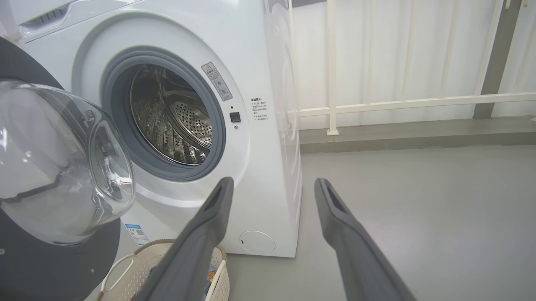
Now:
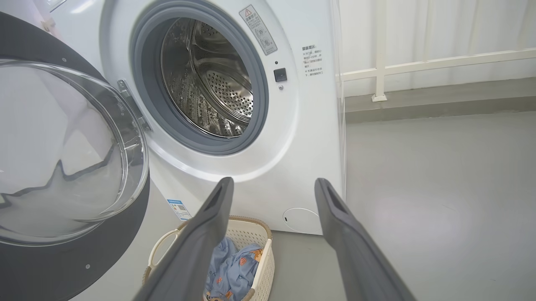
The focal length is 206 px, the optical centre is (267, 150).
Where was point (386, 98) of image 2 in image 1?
[338, 132]
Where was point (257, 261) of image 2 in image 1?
[210, 283]
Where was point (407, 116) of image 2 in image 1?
[355, 149]
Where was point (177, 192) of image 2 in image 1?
[137, 217]
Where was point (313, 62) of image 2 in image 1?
[260, 110]
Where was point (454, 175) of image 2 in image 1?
[388, 202]
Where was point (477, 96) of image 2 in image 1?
[410, 134]
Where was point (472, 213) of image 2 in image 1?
[400, 235]
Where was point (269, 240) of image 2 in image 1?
[223, 261]
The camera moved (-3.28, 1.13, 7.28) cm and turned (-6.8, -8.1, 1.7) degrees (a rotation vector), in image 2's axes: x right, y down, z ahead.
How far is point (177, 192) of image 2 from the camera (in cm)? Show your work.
Match in image 1: (137, 217)
Lens distortion: small
Corrected for the turn = (137, 217) rotated by (6.8, 8.1, -1.7) degrees = (179, 190)
Shift in x = 179 − 177 = 2 px, too small to triangulate
Depth by eye ≈ 65.9 cm
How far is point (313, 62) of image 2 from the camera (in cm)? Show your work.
Match in image 1: (260, 110)
Lens distortion: small
Corrected for the turn = (260, 110) rotated by (6.8, 8.1, -1.7) degrees = (288, 83)
Shift in x = 288 − 313 = -25 px
Pixels from centre = 288 − 267 = 21 px
Depth = (focal length × move right − pixels from centre × move ahead) / shift = (206 × (-3.28) − 21 × 7.28) / (-25) = (-675.68 − 152.88) / (-25) = -828.56 / (-25) = 33.1 cm
